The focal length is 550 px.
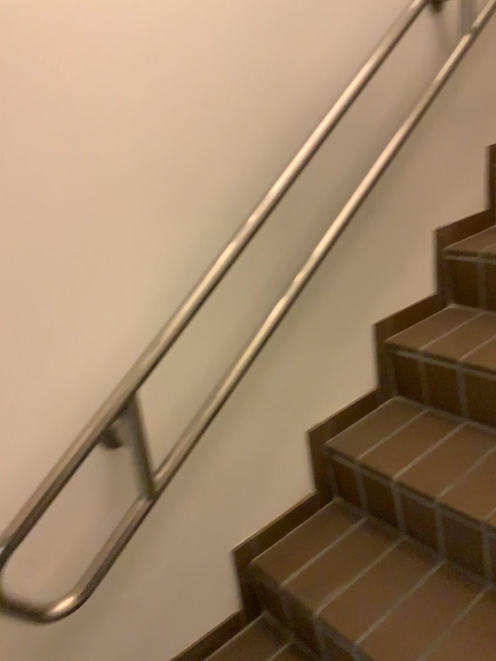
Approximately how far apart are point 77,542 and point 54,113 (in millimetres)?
741

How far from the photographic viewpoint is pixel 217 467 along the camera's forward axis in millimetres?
1199

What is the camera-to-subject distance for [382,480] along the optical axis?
4.08 feet

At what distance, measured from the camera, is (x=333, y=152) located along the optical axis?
1.27 meters

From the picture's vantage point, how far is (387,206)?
1441mm

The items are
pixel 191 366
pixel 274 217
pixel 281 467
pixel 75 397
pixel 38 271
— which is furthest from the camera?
pixel 281 467

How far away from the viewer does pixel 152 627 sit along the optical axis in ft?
3.85

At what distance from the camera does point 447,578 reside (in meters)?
1.18

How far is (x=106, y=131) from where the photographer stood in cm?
90

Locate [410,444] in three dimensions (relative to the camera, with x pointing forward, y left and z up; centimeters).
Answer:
(135, -40, -29)

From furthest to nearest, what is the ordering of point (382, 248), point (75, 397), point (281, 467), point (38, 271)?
point (382, 248), point (281, 467), point (75, 397), point (38, 271)

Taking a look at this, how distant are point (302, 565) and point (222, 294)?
2.15 feet

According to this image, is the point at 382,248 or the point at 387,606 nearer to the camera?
the point at 387,606

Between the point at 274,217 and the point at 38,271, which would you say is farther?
the point at 274,217

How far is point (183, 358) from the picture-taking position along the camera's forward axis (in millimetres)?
1086

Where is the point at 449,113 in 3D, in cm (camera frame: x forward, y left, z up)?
(154, -57, 58)

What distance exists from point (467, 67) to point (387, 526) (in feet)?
4.11

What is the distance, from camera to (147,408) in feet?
3.48

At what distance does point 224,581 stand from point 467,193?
1.28 meters

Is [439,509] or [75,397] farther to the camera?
[439,509]

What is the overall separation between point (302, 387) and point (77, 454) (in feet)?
2.07

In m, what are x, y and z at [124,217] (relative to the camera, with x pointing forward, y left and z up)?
(0.95, 0.21, 0.18)

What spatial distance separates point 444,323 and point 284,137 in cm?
72
